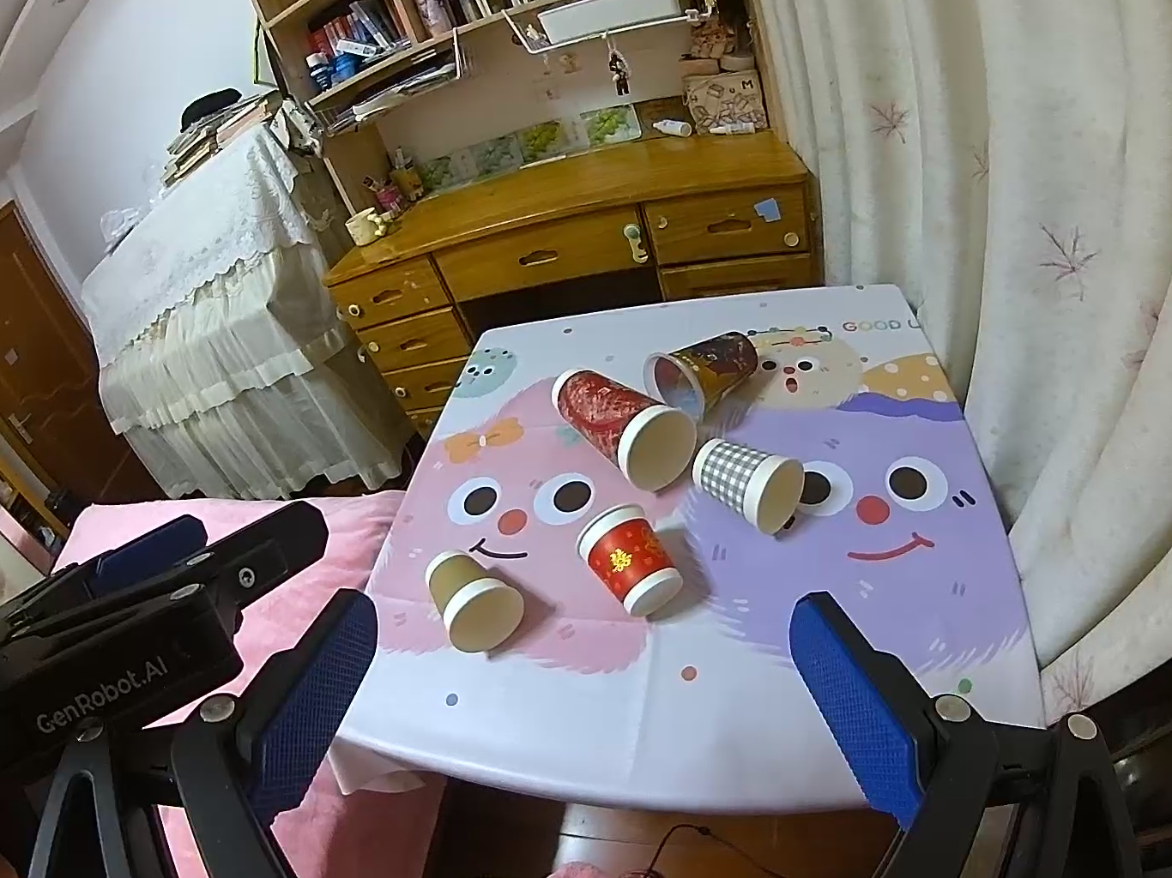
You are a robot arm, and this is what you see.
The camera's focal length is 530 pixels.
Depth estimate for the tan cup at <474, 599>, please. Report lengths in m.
0.485
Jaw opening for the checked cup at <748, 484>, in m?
0.069
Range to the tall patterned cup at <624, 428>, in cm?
59.9
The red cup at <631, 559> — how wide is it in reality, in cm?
6.7
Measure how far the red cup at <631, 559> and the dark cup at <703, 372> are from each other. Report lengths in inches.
11.2
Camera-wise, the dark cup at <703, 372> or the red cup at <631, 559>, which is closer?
red cup
